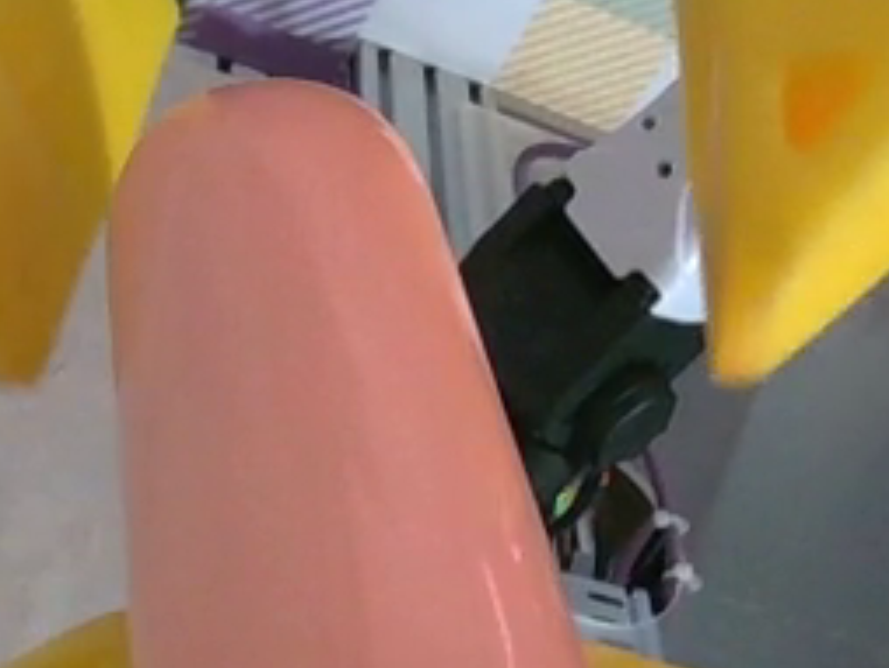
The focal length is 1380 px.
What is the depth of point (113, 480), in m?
0.502
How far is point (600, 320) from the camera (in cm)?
46.6
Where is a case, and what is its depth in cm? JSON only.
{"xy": [334, 543], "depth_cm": 5.9}
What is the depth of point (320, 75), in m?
0.823
